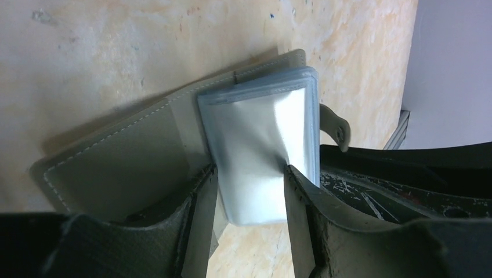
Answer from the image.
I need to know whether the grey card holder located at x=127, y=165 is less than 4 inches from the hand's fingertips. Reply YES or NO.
YES.
